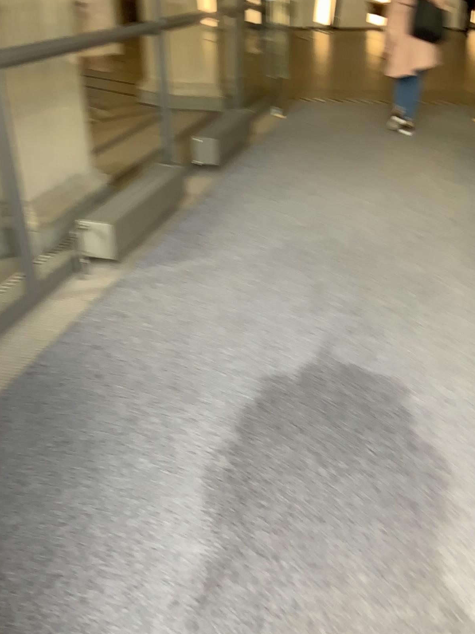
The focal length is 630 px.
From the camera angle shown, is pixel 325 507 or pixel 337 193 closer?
pixel 325 507

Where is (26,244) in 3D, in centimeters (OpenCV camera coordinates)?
(-103, -35, 312)

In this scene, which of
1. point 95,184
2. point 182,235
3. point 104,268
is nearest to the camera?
point 104,268

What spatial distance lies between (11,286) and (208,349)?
1.27 m

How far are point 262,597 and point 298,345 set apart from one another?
130cm

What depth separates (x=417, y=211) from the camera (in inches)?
172

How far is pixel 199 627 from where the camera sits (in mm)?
1627

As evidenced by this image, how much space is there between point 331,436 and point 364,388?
1.10 ft

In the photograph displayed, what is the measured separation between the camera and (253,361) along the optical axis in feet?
8.94

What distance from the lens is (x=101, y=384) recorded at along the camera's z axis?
259 centimetres

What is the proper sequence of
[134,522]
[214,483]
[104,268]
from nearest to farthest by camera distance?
1. [134,522]
2. [214,483]
3. [104,268]

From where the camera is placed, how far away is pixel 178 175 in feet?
14.2

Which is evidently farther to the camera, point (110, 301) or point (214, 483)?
point (110, 301)

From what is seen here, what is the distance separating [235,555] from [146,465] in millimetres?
491

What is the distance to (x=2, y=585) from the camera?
1754 millimetres

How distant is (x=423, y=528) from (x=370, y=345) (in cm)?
105

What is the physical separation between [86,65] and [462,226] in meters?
2.76

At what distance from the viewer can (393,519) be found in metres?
1.92

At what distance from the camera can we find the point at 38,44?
298 centimetres

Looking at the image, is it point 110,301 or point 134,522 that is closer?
point 134,522

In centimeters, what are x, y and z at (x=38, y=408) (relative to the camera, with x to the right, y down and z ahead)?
(-76, 35, 245)

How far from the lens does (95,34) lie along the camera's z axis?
337 cm

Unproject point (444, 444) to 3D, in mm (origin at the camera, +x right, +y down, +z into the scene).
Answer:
(728, 448, 2213)
